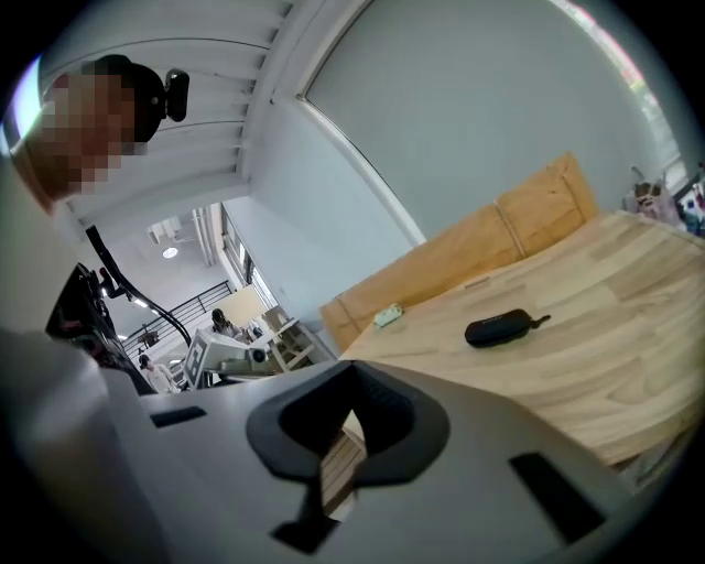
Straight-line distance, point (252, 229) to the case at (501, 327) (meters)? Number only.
2.569
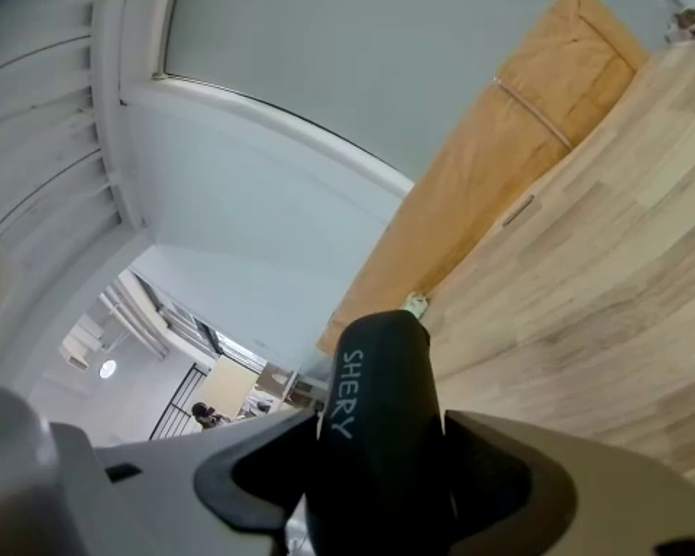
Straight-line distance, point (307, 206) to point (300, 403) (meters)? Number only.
1.878
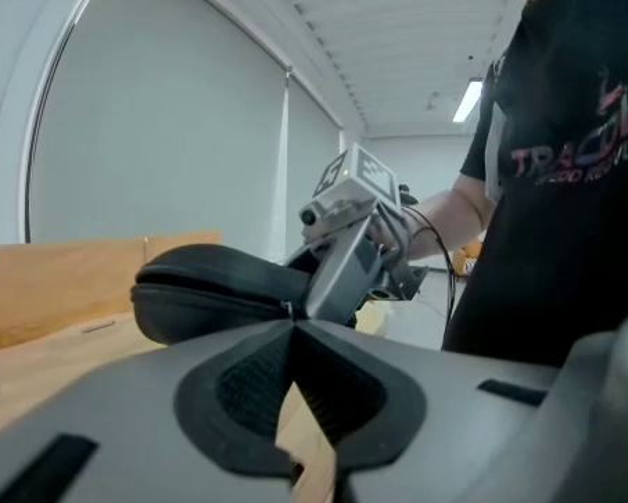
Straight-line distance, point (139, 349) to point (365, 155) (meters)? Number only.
0.661
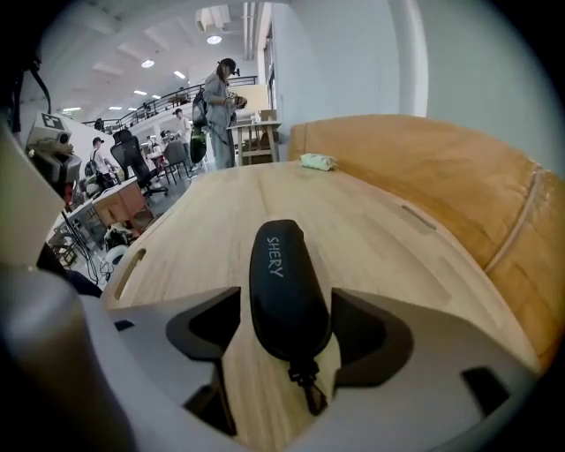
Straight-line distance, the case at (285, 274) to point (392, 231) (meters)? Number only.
0.253
